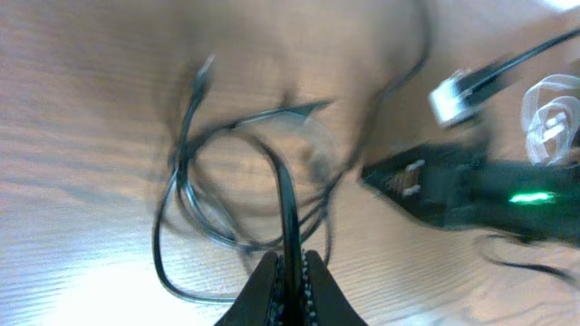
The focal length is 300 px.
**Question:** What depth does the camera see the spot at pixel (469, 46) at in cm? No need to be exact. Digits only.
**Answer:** 44

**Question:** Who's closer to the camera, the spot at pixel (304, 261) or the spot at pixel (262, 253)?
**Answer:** spot at pixel (304, 261)

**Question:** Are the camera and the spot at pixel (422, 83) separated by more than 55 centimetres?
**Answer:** no

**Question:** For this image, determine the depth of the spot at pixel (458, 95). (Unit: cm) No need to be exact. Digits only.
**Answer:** 24

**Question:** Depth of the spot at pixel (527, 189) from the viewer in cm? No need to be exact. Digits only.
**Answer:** 20

